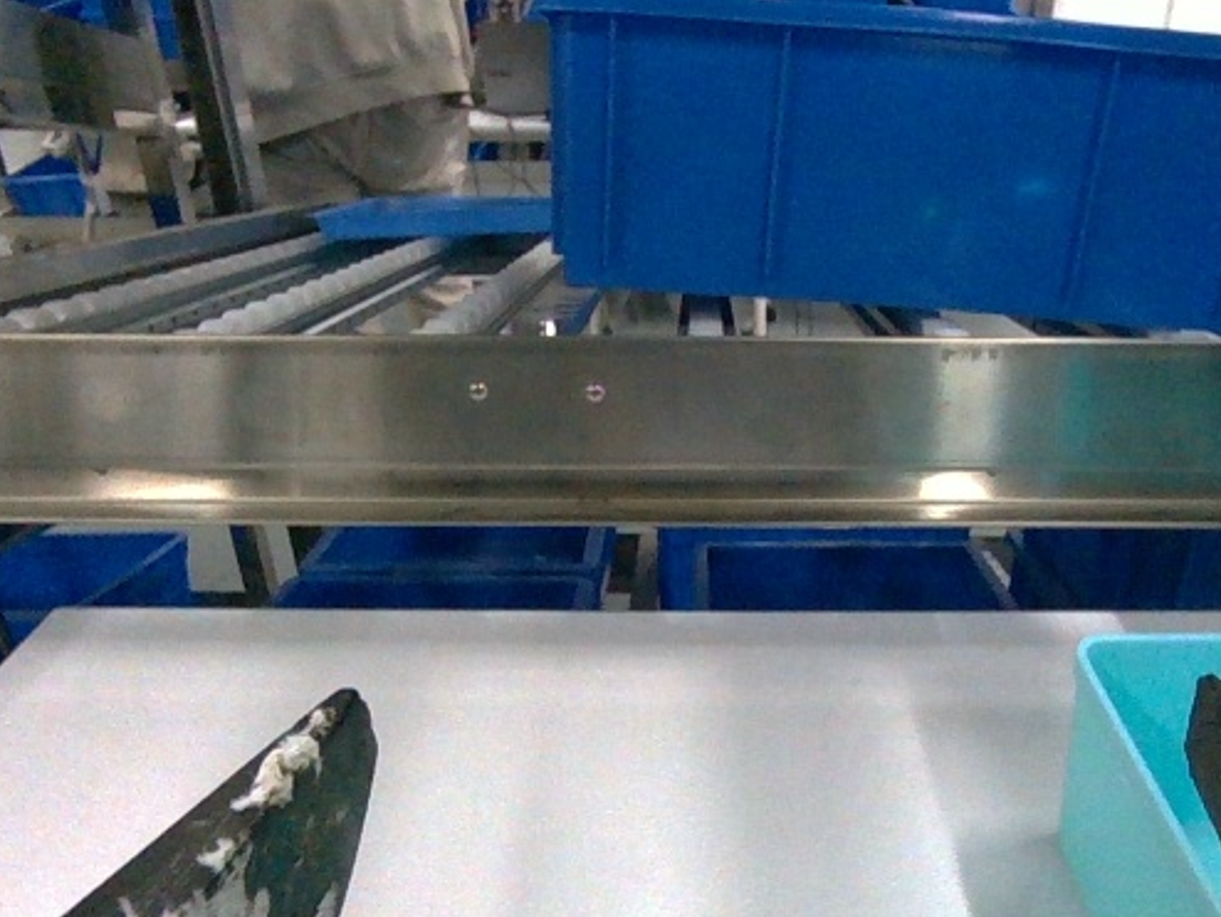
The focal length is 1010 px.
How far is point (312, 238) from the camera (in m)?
1.04
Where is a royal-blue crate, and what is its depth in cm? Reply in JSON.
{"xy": [1071, 189], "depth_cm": 60.4}
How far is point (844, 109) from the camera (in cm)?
58.6
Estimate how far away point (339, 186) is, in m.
1.32
